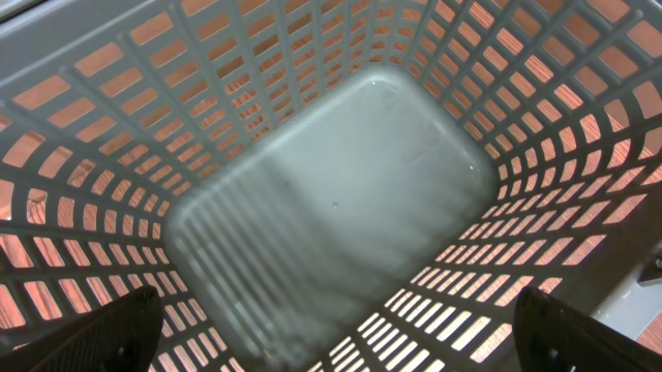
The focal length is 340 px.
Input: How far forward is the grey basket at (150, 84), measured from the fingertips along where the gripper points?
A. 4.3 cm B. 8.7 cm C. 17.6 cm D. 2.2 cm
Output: C.
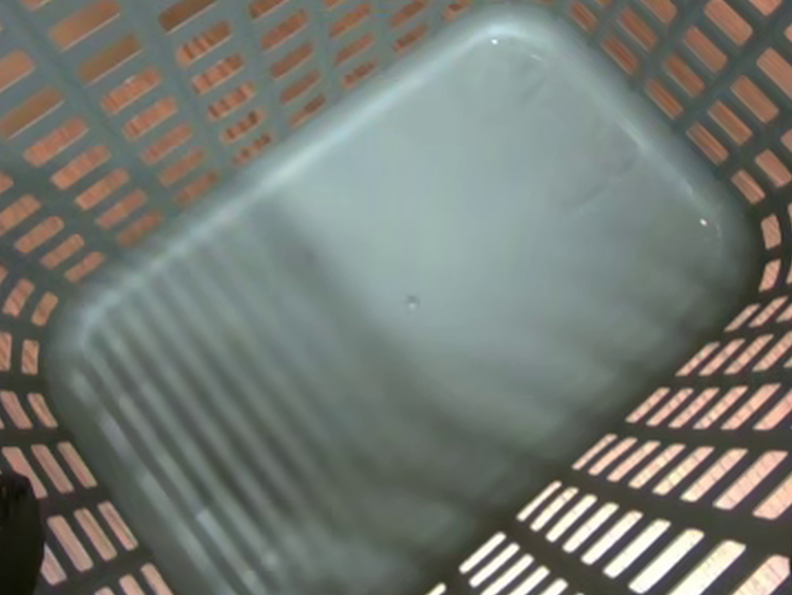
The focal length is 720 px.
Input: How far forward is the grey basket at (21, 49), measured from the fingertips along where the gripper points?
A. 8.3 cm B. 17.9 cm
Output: B.
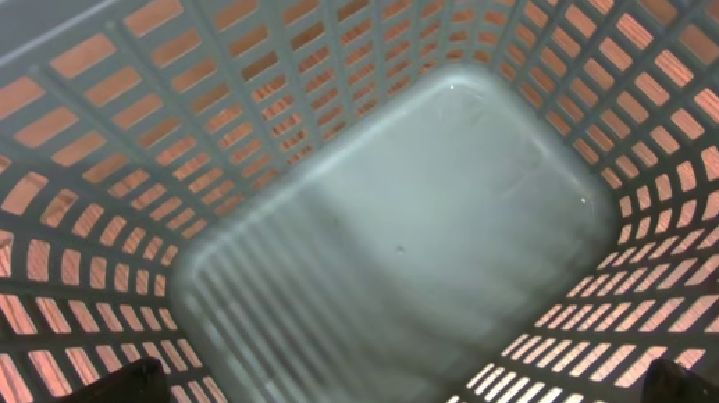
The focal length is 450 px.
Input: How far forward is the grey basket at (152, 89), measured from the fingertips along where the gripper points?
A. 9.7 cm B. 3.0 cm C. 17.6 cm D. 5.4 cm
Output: C.
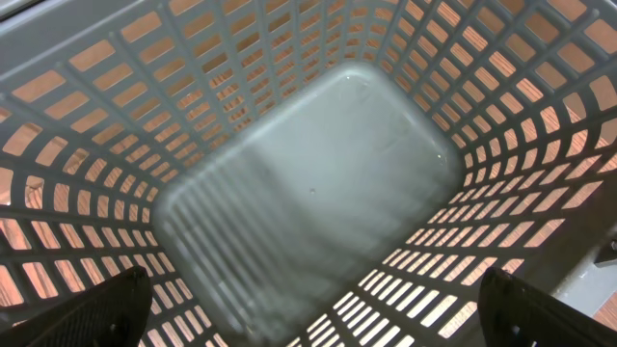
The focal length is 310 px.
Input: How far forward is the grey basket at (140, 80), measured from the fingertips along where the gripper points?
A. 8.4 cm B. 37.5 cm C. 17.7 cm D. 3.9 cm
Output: C.
